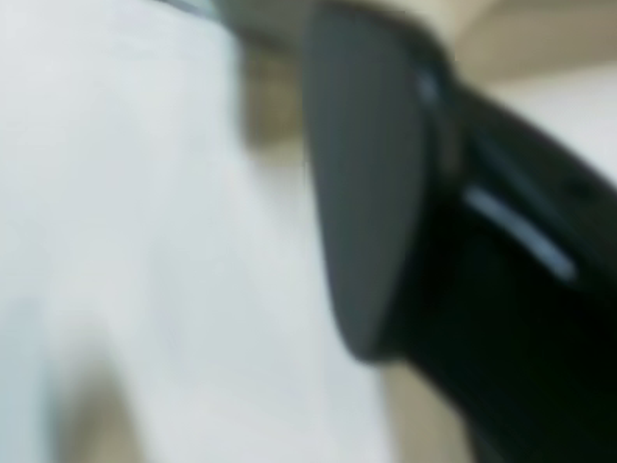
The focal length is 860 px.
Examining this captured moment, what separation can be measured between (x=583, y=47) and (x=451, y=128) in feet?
0.21

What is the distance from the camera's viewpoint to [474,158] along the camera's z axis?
0.269 ft

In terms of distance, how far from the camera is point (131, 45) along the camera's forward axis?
16.1cm

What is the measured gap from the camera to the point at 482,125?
0.279 feet

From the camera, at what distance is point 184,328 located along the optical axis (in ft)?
0.51

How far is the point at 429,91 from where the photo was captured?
0.08 metres

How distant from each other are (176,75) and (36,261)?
0.05m

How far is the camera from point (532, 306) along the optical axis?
7.8cm

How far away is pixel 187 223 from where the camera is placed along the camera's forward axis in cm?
15.7

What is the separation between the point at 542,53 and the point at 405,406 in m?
0.06

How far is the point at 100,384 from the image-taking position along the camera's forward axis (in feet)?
0.52

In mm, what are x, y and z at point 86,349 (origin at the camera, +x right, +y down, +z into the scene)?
(-42, 22, 160)

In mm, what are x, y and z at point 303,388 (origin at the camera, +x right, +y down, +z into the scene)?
(-2, 26, 151)

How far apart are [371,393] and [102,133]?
0.07 m

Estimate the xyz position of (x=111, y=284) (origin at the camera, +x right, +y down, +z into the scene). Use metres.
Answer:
(-0.037, 0.010, 0.159)

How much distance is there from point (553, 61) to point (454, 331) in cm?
6.7

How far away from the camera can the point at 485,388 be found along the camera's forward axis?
85 mm
